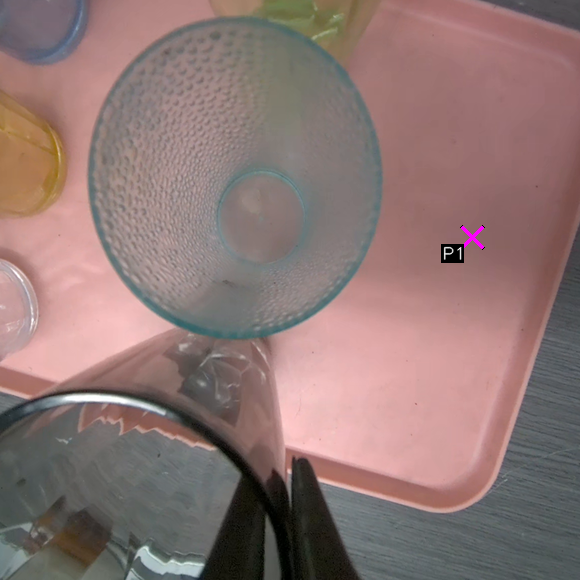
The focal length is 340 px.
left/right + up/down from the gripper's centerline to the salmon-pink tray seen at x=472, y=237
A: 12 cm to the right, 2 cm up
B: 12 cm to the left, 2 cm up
A
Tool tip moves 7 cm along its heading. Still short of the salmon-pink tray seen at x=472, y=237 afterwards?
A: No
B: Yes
B
